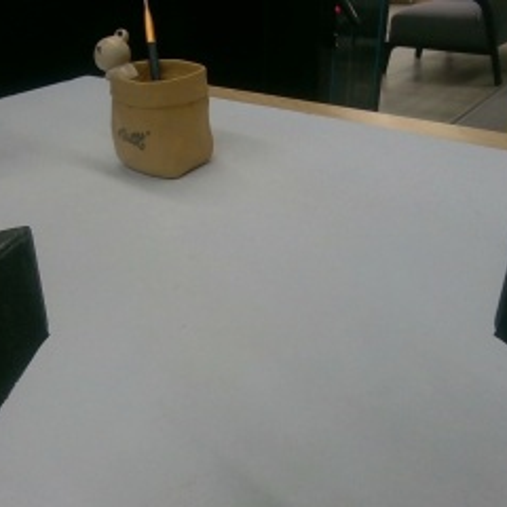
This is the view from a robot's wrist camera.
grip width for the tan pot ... 78mm
